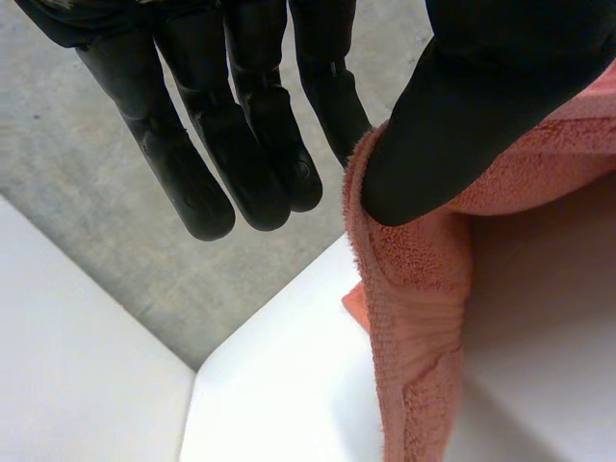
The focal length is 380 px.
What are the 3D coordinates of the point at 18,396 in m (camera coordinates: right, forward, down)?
(-0.281, 0.362, 0.157)

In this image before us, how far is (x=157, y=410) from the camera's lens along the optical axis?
0.507 m

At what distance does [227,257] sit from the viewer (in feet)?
2.187

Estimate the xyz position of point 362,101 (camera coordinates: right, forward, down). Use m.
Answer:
(0.095, 0.669, -0.236)

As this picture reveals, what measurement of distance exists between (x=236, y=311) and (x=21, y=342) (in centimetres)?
32.8

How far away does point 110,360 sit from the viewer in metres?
0.507

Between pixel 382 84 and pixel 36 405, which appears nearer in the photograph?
pixel 36 405

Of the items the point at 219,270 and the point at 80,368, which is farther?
the point at 219,270

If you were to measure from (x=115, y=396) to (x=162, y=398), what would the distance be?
0.081 metres

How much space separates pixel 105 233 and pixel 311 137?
383 millimetres

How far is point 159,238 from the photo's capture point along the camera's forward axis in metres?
0.640

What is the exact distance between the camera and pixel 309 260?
0.691m

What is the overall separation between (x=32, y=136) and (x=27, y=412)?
423mm

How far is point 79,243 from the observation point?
2.026 ft

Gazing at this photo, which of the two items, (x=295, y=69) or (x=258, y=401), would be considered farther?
(x=295, y=69)

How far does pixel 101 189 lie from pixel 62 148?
0.083m

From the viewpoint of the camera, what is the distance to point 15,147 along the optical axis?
578 mm

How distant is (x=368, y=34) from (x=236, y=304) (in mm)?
530

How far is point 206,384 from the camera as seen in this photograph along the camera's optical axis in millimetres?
585

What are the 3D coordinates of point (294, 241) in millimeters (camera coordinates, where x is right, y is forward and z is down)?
(-27, 684, 12)

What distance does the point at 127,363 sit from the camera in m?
0.532
